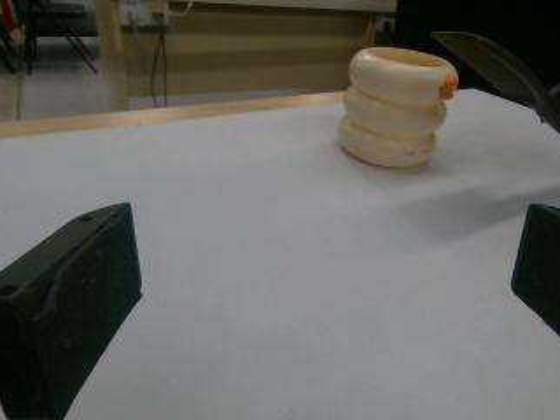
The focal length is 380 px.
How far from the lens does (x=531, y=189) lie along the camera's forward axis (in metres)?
0.374

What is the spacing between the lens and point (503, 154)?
44.1 cm

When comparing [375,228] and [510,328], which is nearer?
[510,328]

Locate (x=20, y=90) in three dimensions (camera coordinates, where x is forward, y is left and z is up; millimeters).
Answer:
(2539, 1733, 801)

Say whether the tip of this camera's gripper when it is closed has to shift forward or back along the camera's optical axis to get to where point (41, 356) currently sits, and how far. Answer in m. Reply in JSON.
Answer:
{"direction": "back", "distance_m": 0.054}

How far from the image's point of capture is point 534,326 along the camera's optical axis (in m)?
0.225

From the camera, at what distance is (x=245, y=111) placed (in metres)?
0.547

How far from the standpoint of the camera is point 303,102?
601mm

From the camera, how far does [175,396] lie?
0.172 metres

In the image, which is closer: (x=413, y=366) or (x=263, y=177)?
(x=413, y=366)

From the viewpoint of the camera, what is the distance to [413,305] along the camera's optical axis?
0.759 feet

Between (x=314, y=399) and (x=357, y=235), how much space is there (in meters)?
0.138

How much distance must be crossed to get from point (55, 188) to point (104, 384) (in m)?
0.190

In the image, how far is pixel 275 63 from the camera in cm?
173.7

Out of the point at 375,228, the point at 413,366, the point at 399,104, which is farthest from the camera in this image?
the point at 399,104

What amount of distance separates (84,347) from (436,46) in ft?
5.522

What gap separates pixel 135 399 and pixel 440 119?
1.106 ft

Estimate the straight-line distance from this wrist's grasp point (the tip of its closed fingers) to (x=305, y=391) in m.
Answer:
0.102

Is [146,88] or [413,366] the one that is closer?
[413,366]

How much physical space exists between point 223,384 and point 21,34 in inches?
164.62

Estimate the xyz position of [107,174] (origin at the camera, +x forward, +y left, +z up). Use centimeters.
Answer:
(33.0, 14.9, 3.1)

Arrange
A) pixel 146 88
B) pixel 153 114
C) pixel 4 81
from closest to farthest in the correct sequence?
pixel 153 114, pixel 146 88, pixel 4 81

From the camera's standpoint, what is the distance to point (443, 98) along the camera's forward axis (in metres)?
0.340

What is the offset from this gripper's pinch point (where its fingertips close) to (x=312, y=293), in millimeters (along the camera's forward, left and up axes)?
(119, -9, -43)

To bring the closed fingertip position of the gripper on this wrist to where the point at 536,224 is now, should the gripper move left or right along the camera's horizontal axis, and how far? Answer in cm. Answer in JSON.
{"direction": "right", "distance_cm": 4.9}

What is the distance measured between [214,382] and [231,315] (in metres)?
0.040

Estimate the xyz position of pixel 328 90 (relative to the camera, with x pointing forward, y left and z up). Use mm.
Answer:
(1945, -248, 615)
